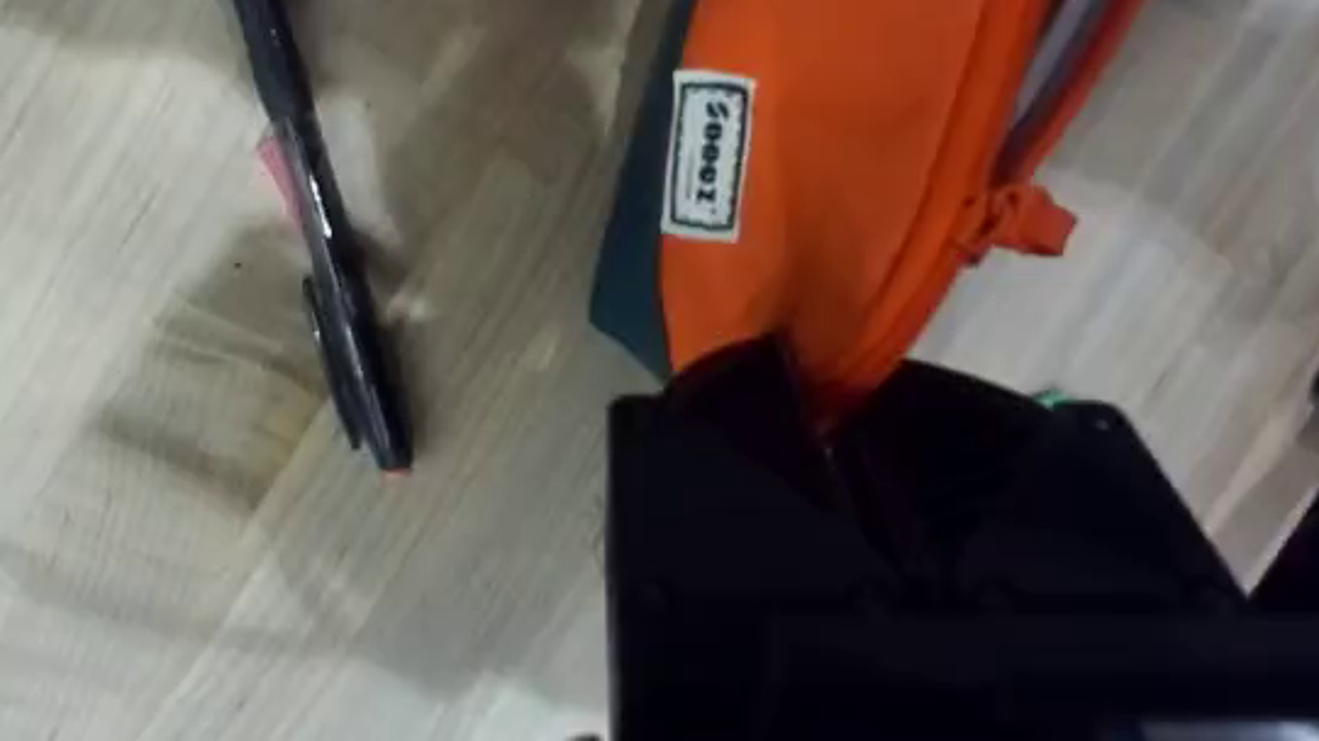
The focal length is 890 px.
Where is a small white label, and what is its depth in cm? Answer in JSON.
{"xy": [710, 123], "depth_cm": 18.9}
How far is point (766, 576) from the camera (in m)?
0.126
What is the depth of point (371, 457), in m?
0.241
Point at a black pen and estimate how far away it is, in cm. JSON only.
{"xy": [337, 291], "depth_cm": 22.1}
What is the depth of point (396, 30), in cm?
22.2
